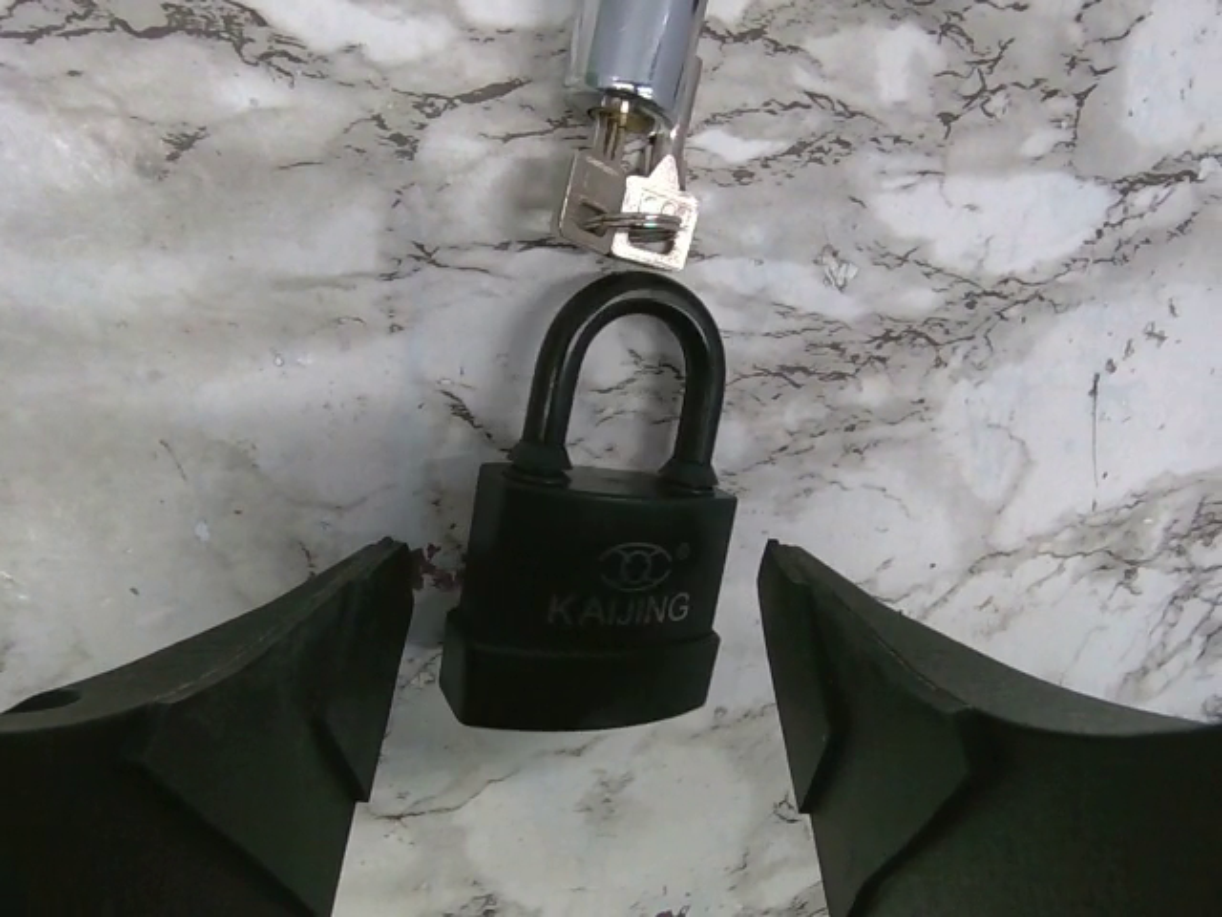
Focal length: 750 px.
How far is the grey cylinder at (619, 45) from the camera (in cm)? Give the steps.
Physical size ≈ 2.0 cm
Edges: (575, 34), (688, 62)
Size in pixels = √((688 − 575)² + (62 − 34)²) = 116 px
Depth = focal length × physical size ÷ size in pixels = 750 × 2.0 ÷ 116 = 12.9 cm
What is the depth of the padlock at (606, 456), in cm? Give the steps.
Physical size ≈ 8.9 cm
Edges: (569, 729), (632, 273)
Size in pixels = √((632 − 569)² + (729 − 273)²) = 460 px
Depth = focal length × physical size ÷ size in pixels = 750 × 8.9 ÷ 460 = 14.5 cm
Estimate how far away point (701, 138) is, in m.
0.15
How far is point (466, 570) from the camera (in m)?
0.15
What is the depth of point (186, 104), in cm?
12.0
